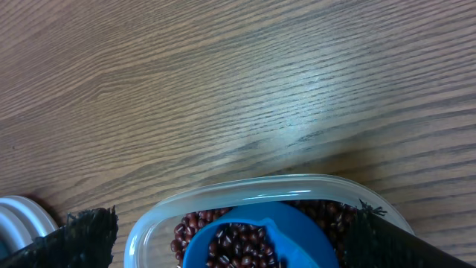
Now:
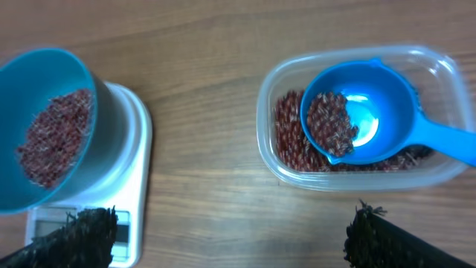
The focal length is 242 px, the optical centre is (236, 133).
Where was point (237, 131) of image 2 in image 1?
hidden
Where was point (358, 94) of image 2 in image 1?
hidden
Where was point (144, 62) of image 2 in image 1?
[39, 152]
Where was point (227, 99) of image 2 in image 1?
[135, 197]
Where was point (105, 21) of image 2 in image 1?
out of view
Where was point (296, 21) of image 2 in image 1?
[197, 69]
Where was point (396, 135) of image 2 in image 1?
out of view
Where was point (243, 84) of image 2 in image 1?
[149, 175]
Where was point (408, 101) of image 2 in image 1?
out of view
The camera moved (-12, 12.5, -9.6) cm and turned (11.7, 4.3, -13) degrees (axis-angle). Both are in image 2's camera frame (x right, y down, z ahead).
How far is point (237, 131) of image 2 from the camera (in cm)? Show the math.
Match in image 1: hidden, so can't triangulate
Depth by eye ≈ 29.3 cm
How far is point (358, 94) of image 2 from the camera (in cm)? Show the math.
Match in image 1: hidden, so can't triangulate
Depth by eye ≈ 23.3 cm
